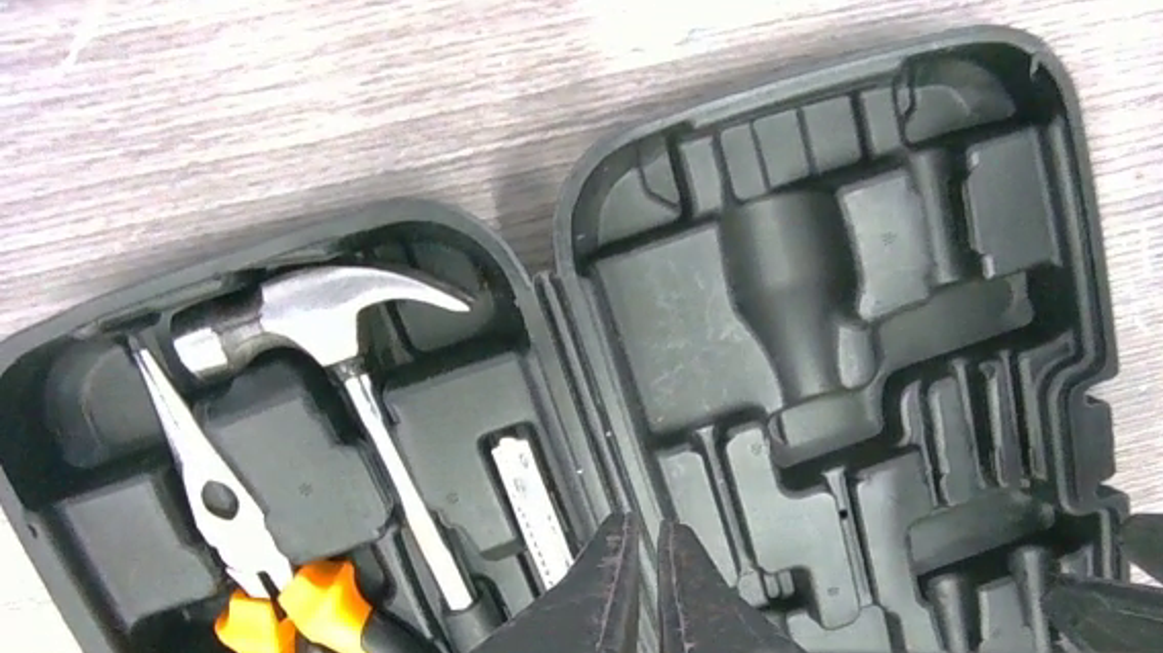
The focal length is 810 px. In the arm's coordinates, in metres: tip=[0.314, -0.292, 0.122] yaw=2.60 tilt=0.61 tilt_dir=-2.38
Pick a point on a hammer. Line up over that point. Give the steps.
Hammer: pixel (308, 310)
Where the gripper would land: (596, 425)
Error right in the image ≈ -0.072 m
Error up in the image ≈ 0.031 m
Image right, in the arm's axes = (cos(yaw), sin(yaw)) = (cos(2.60), sin(2.60)) = (-0.857, 0.516)
Image up, in the arm's axes = (-sin(yaw), cos(yaw)) = (-0.516, -0.857)
Move = error right × image right + error up × image up = -0.072 × (-0.857, 0.516) + 0.031 × (-0.516, -0.857) = (0.046, -0.064) m
New position = tip + move = (0.314, -0.292) + (0.046, -0.064) = (0.360, -0.356) m
Length of the move = √(0.046² + (-0.064)²) = 0.079 m
Lined up before moving (within 0.02 m)? 0.079 ≥ 0.02, so no
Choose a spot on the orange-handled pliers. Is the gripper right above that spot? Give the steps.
Orange-handled pliers: pixel (279, 602)
Where the gripper would land: (596, 425)
Error right in the image ≈ -0.091 m
Error up in the image ≈ -0.054 m
Image right, in the arm's axes = (cos(yaw), sin(yaw)) = (cos(2.60), sin(2.60)) = (-0.857, 0.516)
Image up, in the arm's axes = (-sin(yaw), cos(yaw)) = (-0.516, -0.857)
Move = error right × image right + error up × image up = -0.091 × (-0.857, 0.516) + (-0.054) × (-0.516, -0.857) = (0.106, -0.001) m
New position = tip + move = (0.314, -0.292) + (0.106, -0.001) = (0.420, -0.293) m
Length of the move = √(0.106² + (-0.001)²) = 0.106 m
Lined up (within 0.02 m)? 0.106 ≥ 0.02, so no
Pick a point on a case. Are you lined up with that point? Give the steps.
Case: pixel (811, 336)
Where the gripper would land: (596, 425)
Error right in the image ≈ 0.066 m
Error up in the image ≈ 0.021 m
Image right, in the arm's axes = (cos(yaw), sin(yaw)) = (cos(2.60), sin(2.60)) = (-0.857, 0.516)
Image up, in the arm's axes = (-sin(yaw), cos(yaw)) = (-0.516, -0.857)
Move = error right × image right + error up × image up = 0.066 × (-0.857, 0.516) + 0.021 × (-0.516, -0.857) = (-0.067, 0.016) m
New position = tip + move = (0.314, -0.292) + (-0.067, 0.016) = (0.247, -0.276) m
Length of the move = √((-0.067)² + 0.016²) = 0.069 m
Lined up (within 0.02 m)? 0.069 ≥ 0.02, so no
